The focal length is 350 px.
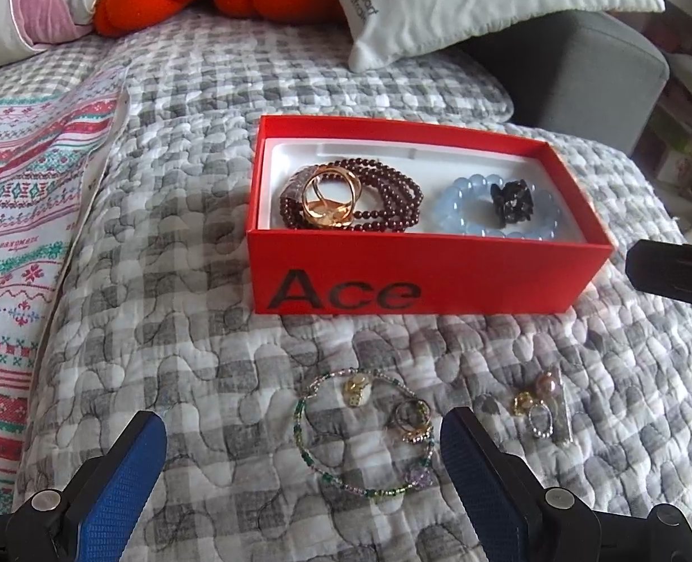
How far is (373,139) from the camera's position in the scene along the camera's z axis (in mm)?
233

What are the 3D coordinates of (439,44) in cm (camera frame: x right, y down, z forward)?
(11.1, -26.7, 41.3)

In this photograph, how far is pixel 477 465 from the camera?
84 millimetres

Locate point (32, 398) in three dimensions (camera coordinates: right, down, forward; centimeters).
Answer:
(-18.7, 7.0, 19.2)

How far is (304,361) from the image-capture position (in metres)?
0.191

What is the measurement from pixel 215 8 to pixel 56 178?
1.642 feet

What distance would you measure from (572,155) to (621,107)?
0.165m

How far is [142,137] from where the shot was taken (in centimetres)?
30.1

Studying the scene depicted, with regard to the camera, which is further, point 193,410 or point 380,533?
point 193,410

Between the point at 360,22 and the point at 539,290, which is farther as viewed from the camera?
the point at 360,22

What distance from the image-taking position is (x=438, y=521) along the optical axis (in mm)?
147

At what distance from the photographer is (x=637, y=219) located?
30.4cm

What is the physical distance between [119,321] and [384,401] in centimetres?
13.7

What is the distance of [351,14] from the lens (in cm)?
41.4

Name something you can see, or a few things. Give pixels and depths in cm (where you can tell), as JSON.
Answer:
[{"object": "red box", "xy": [418, 270], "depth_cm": 18.5}, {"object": "grey checked quilt", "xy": [193, 233], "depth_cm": 23.2}, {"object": "pale die charm", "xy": [357, 389], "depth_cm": 18.3}, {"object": "thin green beaded bracelet", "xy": [364, 439]}, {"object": "dark red beaded bracelet", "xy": [384, 191]}, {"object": "pale blue beaded bracelet", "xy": [460, 205]}]

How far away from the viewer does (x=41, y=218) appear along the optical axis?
0.281 metres

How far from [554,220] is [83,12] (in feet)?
2.559

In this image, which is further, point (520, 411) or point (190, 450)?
point (520, 411)
